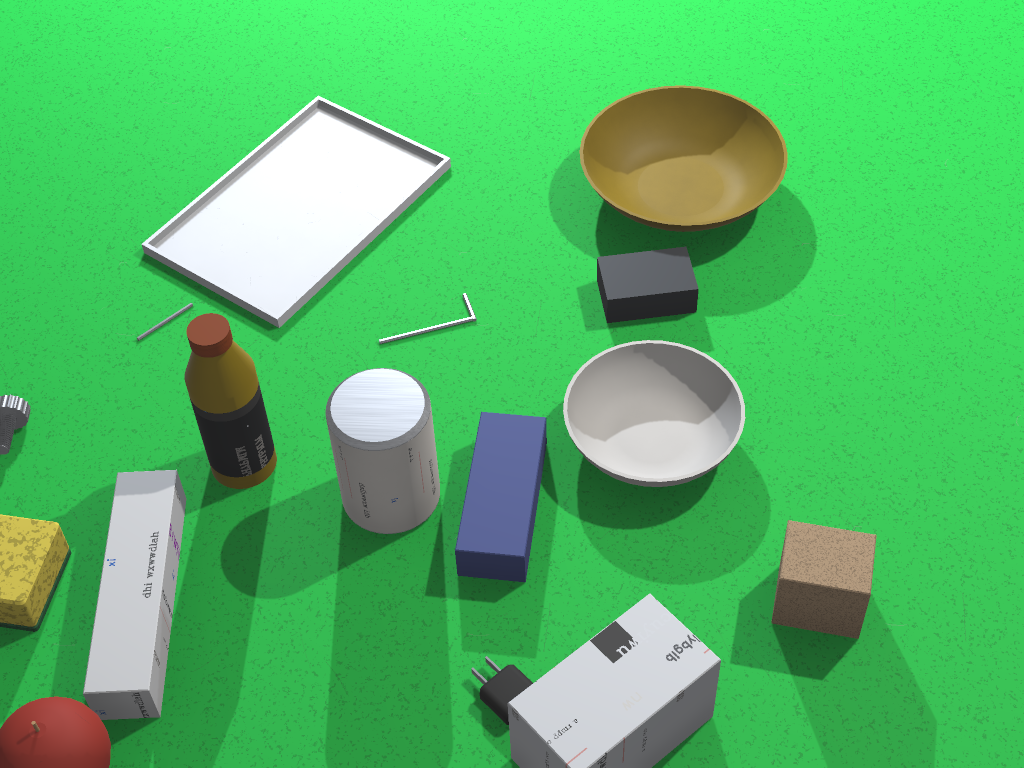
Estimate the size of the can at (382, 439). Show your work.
Real size ~ 12.6 cm
Edges: (371, 369), (398, 532)
Apparent size = sqrt((398 - 371)**2 + (532 - 369)**2) = 165 px
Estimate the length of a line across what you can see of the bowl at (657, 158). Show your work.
Real size ~ 17.8 cm
Edges: (580, 158), (786, 158)
Apparent size = 786 - 580 = 206 px
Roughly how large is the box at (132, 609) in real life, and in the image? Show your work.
Real size ~ 18.6 cm
Edges: (120, 718), (149, 471)
Apparent size = sqrt((149 - 120)**2 + (718 - 471)**2) = 249 px
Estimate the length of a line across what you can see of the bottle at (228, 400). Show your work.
Real size ~ 5.0 cm
Edges: (193, 410), (260, 391)
Apparent size = sqrt((260 - 193)**2 + (410 - 391)**2) = 70 px
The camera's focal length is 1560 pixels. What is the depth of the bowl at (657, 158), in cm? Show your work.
Distance = focal length * real size / apparent size = 1560 * 17.8 / 206 = 134.8 cm
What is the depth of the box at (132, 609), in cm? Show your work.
Distance = focal length * real size / apparent size = 1560 * 18.6 / 249 = 116.5 cm
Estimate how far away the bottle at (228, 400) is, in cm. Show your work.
Distance = focal length * real size / apparent size = 1560 * 5.0 / 70 = 111.4 cm
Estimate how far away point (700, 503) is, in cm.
116.3
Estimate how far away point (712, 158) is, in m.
1.397
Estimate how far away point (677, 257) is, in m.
1.287
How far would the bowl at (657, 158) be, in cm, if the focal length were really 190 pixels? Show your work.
Distance = focal length * real size / apparent size = 190 * 17.8 / 206 = 16.4 cm
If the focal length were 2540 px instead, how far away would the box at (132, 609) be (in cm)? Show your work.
Distance = focal length * real size / apparent size = 2540 * 18.6 / 249 = 189.7 cm
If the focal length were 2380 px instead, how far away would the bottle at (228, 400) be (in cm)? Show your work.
Distance = focal length * real size / apparent size = 2380 * 5.0 / 70 = 170.0 cm
